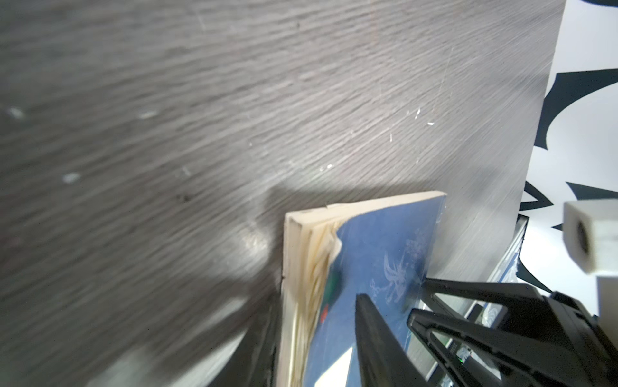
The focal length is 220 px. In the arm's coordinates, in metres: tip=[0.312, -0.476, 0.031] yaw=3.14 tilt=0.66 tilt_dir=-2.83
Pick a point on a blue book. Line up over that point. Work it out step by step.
Blue book: pixel (378, 249)
Spot straight below the gripper: (313, 311)
Offset right in the image ~ 0.035 m
Offset up in the image ~ 0.018 m
Image right, in the arm's axes = (cos(yaw), sin(yaw)) = (cos(3.14), sin(3.14)) = (-1.000, 0.002)
Image up, in the arm's axes = (-sin(yaw), cos(yaw)) = (-0.002, -1.000)
Move = offset right * image right + offset up * image up = 0.035 * (-1.000, 0.002) + 0.018 * (-0.002, -1.000) = (-0.035, -0.018) m
Target = tip + move = (0.312, -0.476) + (-0.035, -0.018) = (0.277, -0.494) m
Length of the move = sqrt((-0.035)**2 + (-0.018)**2) = 0.039 m
Lined up before moving (within 0.02 m)? 0.039 >= 0.02, so no
